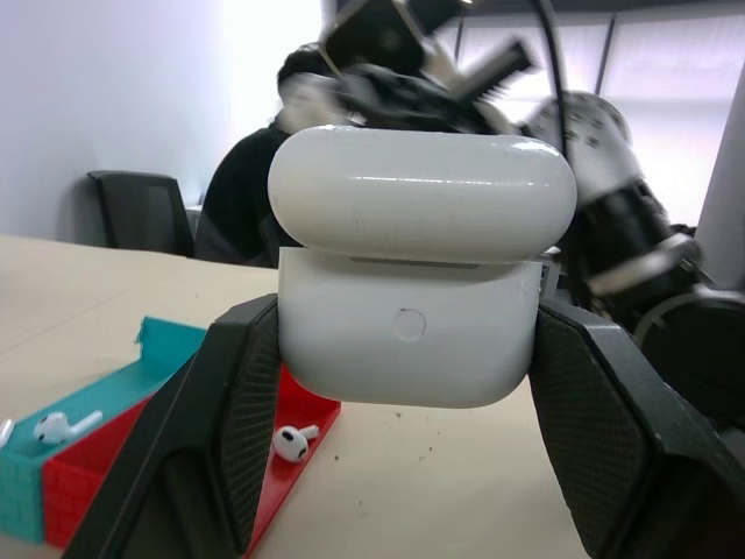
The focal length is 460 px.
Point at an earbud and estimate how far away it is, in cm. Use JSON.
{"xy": [291, 441], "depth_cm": 30.5}
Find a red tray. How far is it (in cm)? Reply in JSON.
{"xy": [73, 474], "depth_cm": 21.1}
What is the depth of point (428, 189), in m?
0.076
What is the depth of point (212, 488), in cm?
6.2
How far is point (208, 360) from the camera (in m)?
0.070
